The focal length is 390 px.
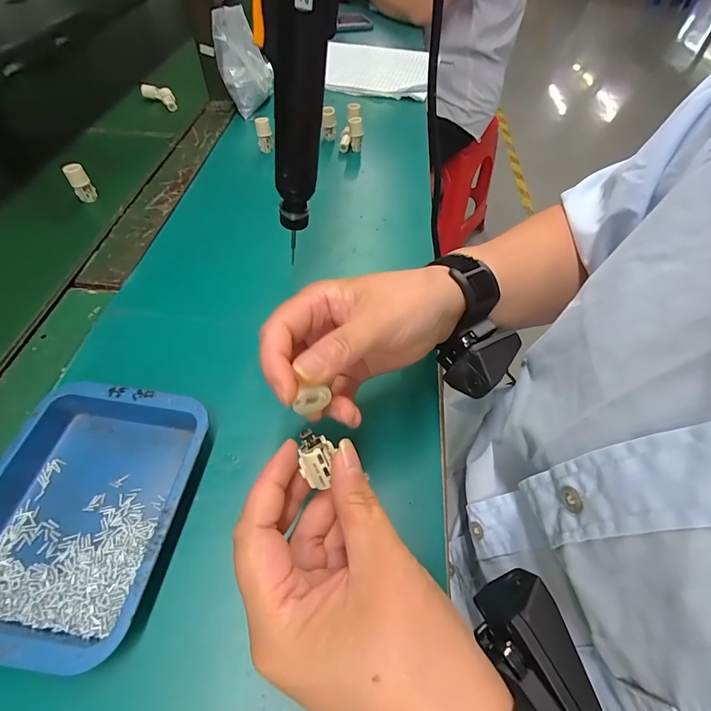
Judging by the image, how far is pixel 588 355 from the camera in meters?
0.197

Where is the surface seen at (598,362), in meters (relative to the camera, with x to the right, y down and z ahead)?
(0.117, 0.003, 0.188)

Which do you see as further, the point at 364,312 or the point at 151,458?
the point at 151,458

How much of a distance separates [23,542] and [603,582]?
317 millimetres

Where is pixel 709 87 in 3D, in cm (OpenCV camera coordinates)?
(20.6, -15.6, 22.7)

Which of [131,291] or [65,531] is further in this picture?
[131,291]

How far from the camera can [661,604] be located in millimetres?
134

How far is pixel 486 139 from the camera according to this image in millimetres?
1241

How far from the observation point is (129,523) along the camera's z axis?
9.88 inches

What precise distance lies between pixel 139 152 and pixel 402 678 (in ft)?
2.285

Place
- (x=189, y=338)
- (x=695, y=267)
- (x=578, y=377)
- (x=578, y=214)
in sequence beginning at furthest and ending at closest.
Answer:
(x=189, y=338) → (x=578, y=214) → (x=578, y=377) → (x=695, y=267)

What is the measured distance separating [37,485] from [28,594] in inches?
2.66

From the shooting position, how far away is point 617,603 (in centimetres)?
14.8

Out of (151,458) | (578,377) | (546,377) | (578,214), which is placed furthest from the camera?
(578,214)

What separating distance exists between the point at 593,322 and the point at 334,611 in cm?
18.1

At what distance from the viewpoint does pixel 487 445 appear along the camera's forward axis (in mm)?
302

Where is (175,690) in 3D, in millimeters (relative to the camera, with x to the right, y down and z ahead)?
(-330, 615, 717)

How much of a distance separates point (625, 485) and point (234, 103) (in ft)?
2.279

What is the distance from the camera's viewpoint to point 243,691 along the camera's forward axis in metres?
0.775

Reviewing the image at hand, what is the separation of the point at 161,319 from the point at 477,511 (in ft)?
1.002

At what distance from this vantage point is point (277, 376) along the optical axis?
191 mm

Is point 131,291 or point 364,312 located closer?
point 364,312

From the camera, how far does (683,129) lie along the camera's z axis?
0.236 meters
